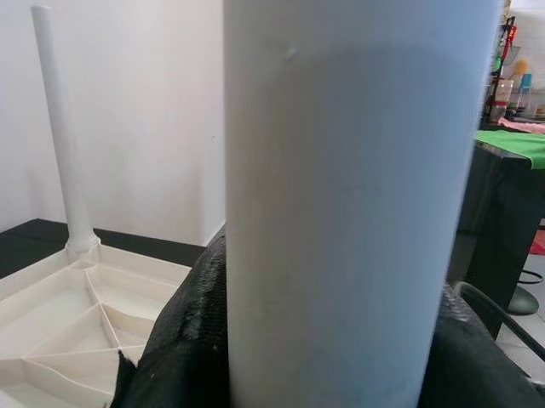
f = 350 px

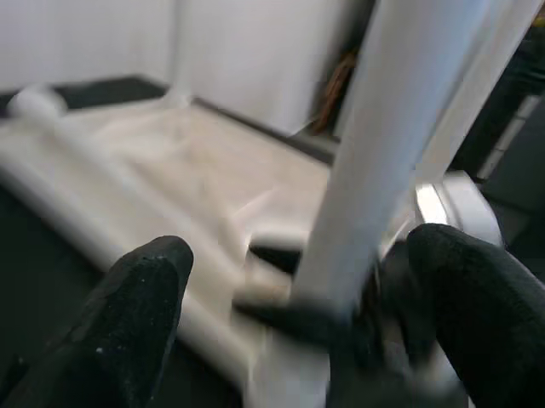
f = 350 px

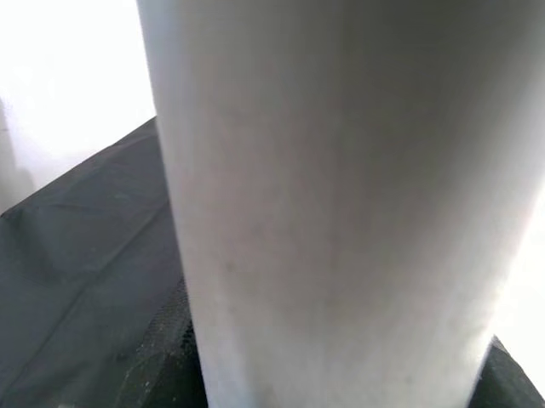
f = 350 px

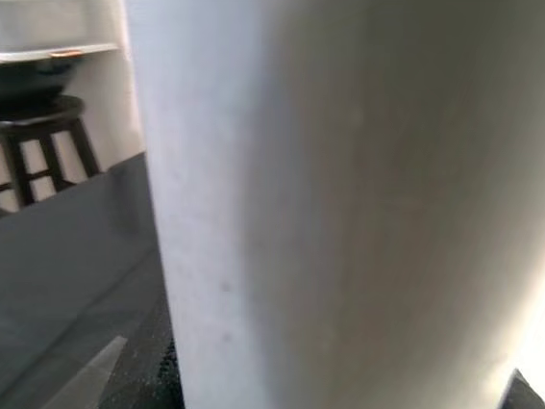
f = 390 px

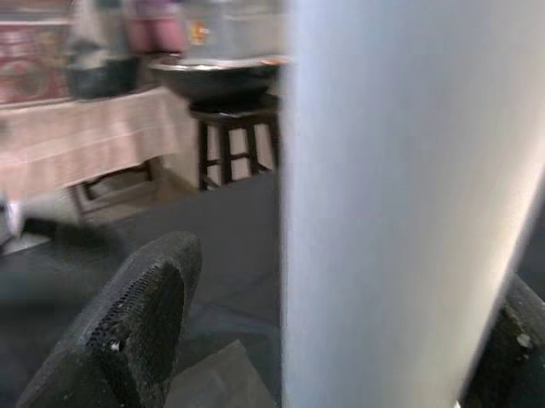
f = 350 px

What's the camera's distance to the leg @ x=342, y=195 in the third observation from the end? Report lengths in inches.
1.9 in
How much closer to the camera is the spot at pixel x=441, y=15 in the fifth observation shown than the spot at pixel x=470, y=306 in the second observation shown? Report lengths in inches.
1.6 in
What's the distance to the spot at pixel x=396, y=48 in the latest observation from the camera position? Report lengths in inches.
1.3 in
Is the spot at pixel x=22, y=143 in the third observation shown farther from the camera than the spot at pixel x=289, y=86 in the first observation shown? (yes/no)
Yes
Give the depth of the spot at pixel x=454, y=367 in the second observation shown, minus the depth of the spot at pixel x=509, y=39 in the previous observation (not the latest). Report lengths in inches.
1.3 in
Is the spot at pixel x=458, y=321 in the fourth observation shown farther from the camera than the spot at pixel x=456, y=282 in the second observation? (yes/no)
No
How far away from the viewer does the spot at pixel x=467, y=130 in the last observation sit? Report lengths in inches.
1.4 in
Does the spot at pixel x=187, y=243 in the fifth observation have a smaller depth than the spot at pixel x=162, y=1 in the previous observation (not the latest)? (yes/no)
No
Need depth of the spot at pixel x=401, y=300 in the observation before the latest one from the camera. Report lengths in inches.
2.1 in
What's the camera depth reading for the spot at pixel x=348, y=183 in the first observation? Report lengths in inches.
2.1 in
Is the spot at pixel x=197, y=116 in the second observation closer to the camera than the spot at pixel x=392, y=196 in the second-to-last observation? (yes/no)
No
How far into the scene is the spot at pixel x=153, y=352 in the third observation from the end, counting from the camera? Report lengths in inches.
2.5 in
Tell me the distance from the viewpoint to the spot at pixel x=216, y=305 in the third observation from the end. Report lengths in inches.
2.5 in
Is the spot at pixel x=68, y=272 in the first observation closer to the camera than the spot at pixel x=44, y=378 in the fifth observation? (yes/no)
No
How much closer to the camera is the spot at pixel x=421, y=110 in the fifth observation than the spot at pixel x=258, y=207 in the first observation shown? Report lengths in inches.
1.0 in
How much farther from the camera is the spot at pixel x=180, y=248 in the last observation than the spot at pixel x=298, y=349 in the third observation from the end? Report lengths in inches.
0.9 in
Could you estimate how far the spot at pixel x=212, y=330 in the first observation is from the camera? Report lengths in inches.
2.5 in
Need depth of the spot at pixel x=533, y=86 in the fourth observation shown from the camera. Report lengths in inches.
1.8 in
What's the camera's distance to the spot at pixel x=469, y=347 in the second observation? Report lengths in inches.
2.9 in
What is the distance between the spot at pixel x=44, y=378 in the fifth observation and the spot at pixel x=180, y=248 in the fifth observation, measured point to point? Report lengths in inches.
1.4 in
